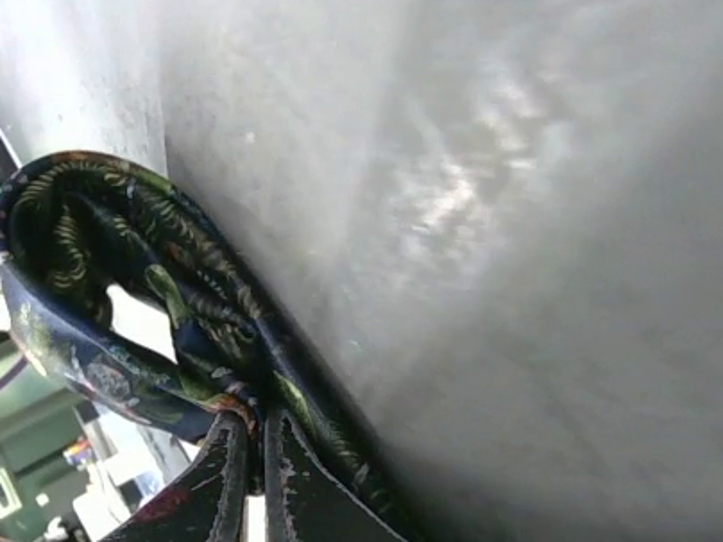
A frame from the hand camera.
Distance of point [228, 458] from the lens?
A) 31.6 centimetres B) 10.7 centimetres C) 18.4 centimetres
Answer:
B)
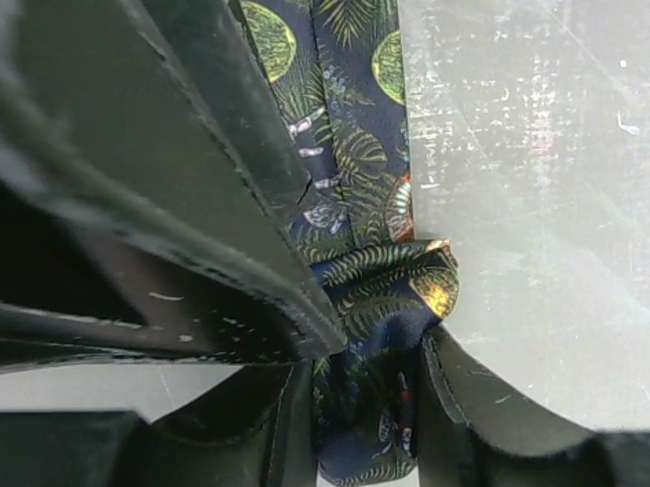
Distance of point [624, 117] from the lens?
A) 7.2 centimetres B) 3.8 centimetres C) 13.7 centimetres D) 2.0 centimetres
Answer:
C)
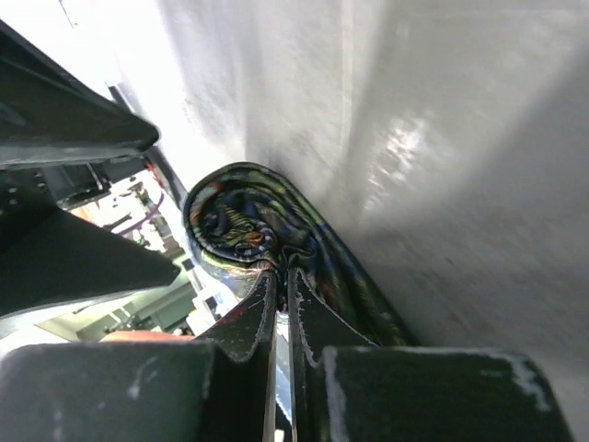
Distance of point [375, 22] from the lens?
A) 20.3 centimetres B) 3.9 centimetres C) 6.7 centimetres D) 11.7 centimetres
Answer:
C)
